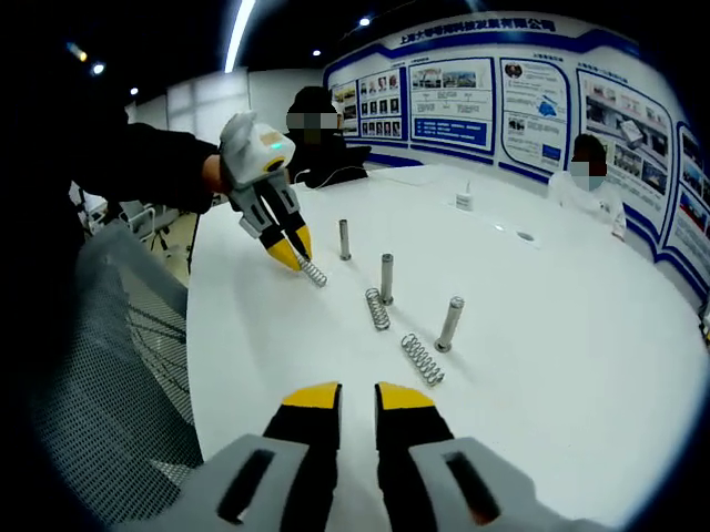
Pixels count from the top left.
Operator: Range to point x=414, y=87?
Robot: Point x=414, y=87 has a depth from the camera of 210.0 cm.
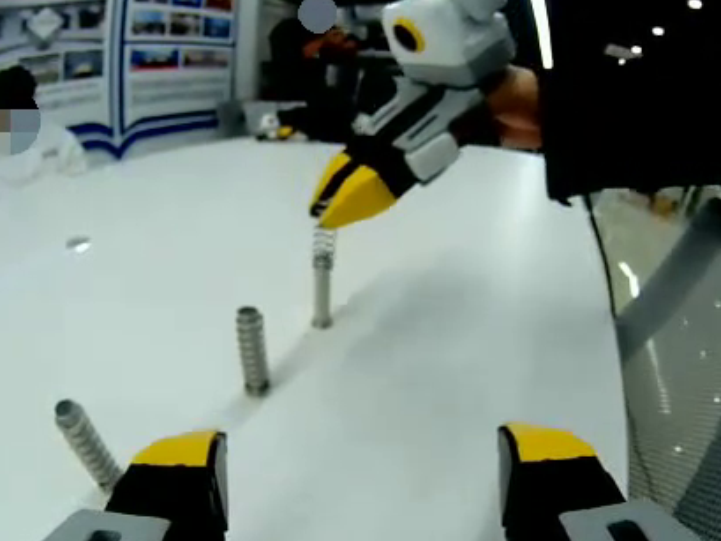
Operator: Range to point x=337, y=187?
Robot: Point x=337, y=187 has a depth from the camera of 25.2 cm.
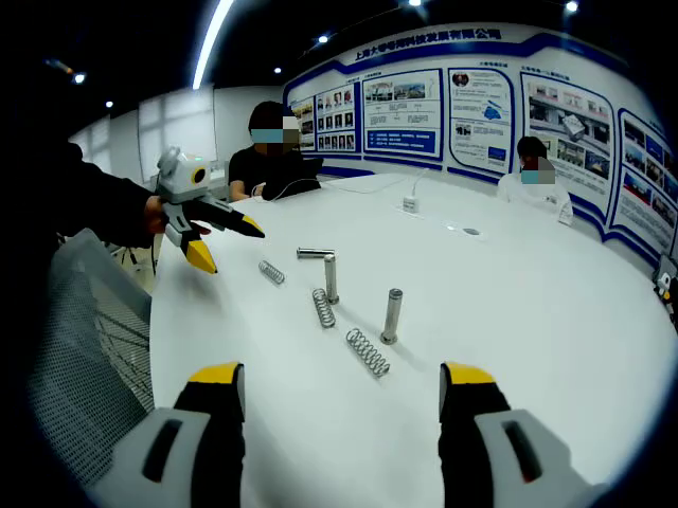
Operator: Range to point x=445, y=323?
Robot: Point x=445, y=323 has a depth from the camera of 21.6 cm.
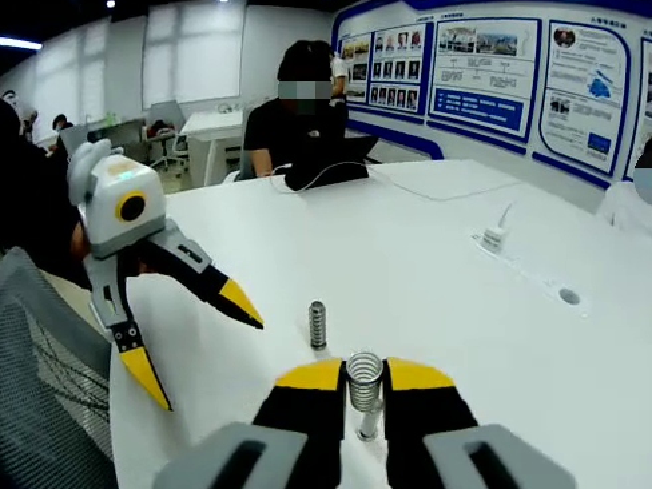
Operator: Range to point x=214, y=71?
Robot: Point x=214, y=71 has a depth from the camera of 353.4 cm.
